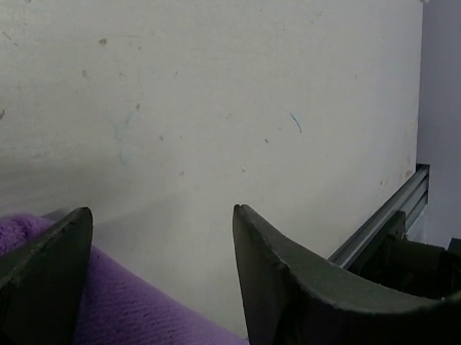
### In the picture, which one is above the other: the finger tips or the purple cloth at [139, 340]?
The finger tips appear above the purple cloth at [139, 340] in the picture.

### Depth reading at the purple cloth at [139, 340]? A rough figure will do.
The depth at the purple cloth at [139, 340] is 0.14 metres.

